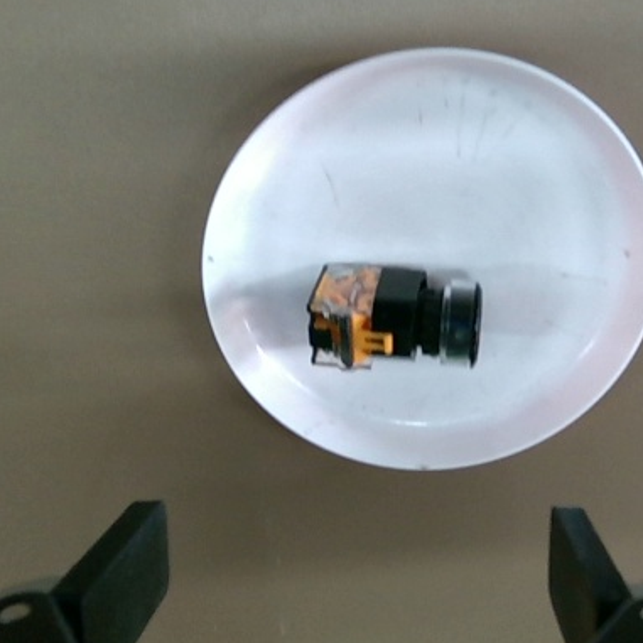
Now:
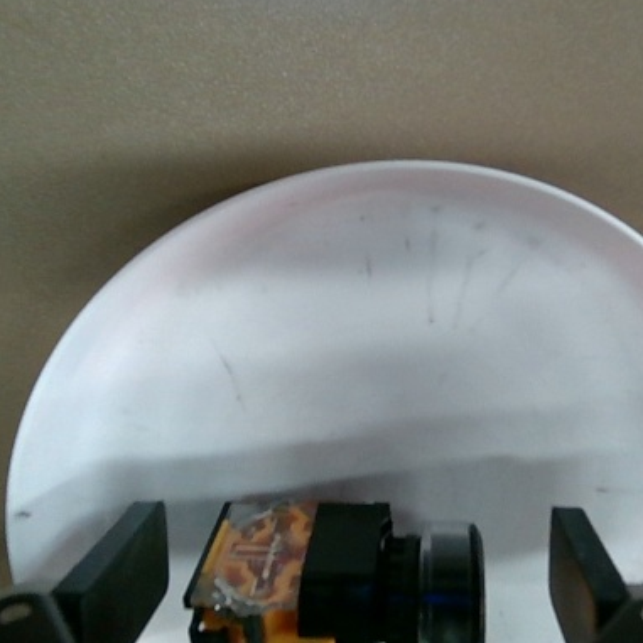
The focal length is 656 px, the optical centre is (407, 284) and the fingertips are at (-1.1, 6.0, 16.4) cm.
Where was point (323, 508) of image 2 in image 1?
[385, 269]
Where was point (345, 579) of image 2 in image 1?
[399, 303]
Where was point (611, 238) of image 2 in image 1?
[576, 106]
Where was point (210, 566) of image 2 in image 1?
[319, 292]
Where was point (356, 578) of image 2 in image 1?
[406, 302]
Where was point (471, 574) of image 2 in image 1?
[473, 309]
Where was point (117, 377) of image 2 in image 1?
[262, 182]
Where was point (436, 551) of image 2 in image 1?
[453, 295]
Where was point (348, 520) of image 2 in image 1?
[401, 273]
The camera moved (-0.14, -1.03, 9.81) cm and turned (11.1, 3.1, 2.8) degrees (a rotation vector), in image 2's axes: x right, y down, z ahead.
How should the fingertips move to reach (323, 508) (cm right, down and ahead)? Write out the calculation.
Same point in image 1: (385, 269)
Lens distortion: small
Corrected for the turn = (385, 269) rotated by (-11.1, -3.1, -2.8) degrees = (351, 399)
Disparity in y = 399 - 508 = -109 px
Pixels from centre = 399 - 284 = 115 px
Depth = (focal length · move down - pixels from centre · move ahead) / disparity = (656 · (-1.03) - 115 · 9.81) / (-109) = (-675.68 - 1128.15) / (-109) = -1803.83 / (-109) = 16.5 cm
Right of the camera = (x - centre x) · depth / focal length = (323 - 407) · 16.5 / 656 = -2.1 cm
Down from the camera = (y - centre y) · depth / focal length = (508 - 284) · 16.5 / 656 = 5.6 cm
Offset = (right, down, depth) - fingertips = (-2.1, 5.6, 16.5) - (-1.1, 6.0, 16.4) = (-1.0, -0.4, 0.1) cm
Would the fingertips close on that exact spot? yes
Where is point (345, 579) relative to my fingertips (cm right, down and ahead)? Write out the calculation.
Same point in image 1: (399, 303)
Lens distortion: small
Corrected for the turn = (399, 303) rotated by (-11.1, -3.1, -2.8) degrees = (367, 434)
Disparity in y = 434 - 579 = -145 px
Pixels from centre = 434 - 284 = 150 px
Depth = (focal length · move down - pixels from centre · move ahead) / disparity = (656 · (-1.03) - 150 · 9.81) / (-145) = (-675.68 - 1471.5) / (-145) = -2147.18 / (-145) = 14.8 cm
Right of the camera = (x - centre x) · depth / focal length = (345 - 407) · 14.8 / 656 = -1.4 cm
Down from the camera = (y - centre y) · depth / focal length = (579 - 284) · 14.8 / 656 = 6.7 cm
Offset = (right, down, depth) - fingertips = (-1.4, 6.7, 14.8) - (-1.1, 6.0, 16.4) = (-0.3, 0.7, -1.6) cm
Would the fingertips close on that exact spot? yes
